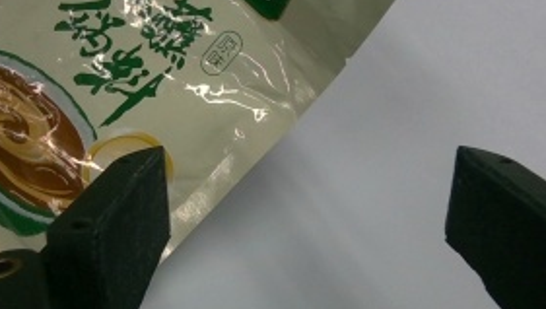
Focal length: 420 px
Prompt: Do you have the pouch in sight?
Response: Yes.

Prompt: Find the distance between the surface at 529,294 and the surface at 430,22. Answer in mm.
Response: 181 millimetres.

